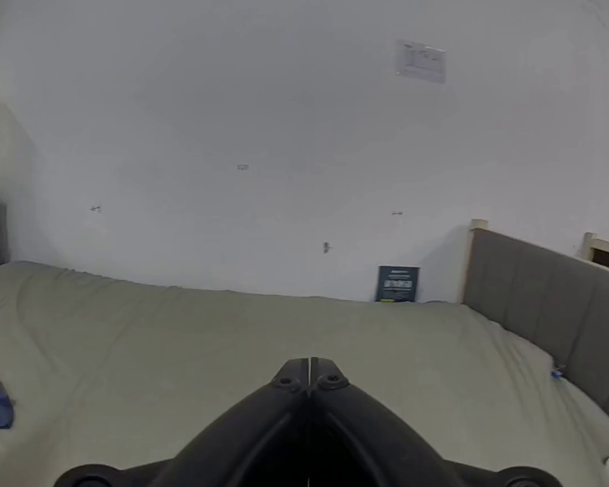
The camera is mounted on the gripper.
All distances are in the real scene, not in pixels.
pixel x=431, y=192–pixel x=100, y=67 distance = 152.9 centimeters.
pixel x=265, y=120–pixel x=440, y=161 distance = 72.6 centimeters.
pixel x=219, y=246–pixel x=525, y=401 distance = 111.6 centimeters.
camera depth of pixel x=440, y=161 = 120.6 centimeters.
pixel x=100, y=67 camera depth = 105.3 centimeters.
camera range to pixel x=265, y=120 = 114.5 centimeters.
